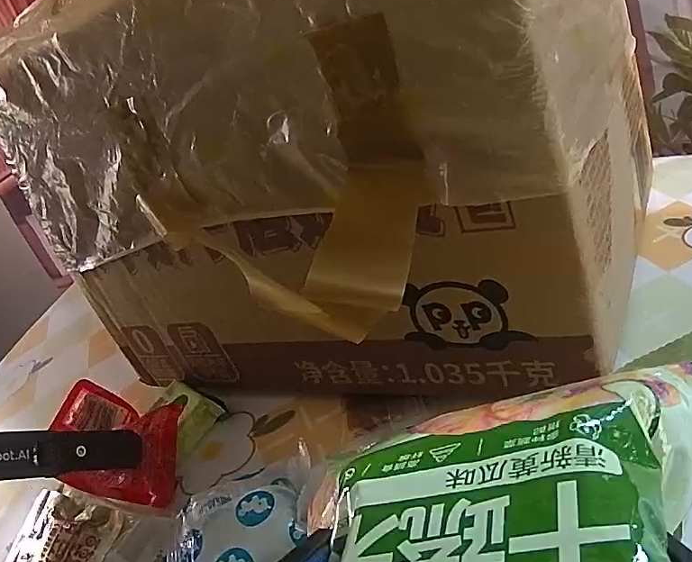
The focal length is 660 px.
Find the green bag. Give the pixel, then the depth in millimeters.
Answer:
[513,560], 94 millimeters

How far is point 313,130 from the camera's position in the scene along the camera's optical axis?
0.236m

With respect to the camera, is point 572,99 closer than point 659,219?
Yes

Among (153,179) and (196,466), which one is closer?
(153,179)

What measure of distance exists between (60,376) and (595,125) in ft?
1.425

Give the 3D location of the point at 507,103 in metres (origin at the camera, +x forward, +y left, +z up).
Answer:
(0.200, -0.048, 0.056)

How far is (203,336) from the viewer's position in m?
0.349

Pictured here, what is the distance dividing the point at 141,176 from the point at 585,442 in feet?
0.771

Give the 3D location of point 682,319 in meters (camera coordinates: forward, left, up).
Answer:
(0.279, -0.152, -0.015)

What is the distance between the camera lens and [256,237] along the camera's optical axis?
11.22 inches

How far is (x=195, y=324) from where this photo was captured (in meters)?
0.346

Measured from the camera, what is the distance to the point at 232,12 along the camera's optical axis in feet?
0.722

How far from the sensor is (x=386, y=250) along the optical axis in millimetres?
210

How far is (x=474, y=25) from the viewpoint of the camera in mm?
189

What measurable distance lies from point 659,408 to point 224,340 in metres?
0.253

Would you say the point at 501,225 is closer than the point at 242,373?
Yes

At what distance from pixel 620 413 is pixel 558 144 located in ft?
0.369

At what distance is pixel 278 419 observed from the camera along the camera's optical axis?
1.120ft
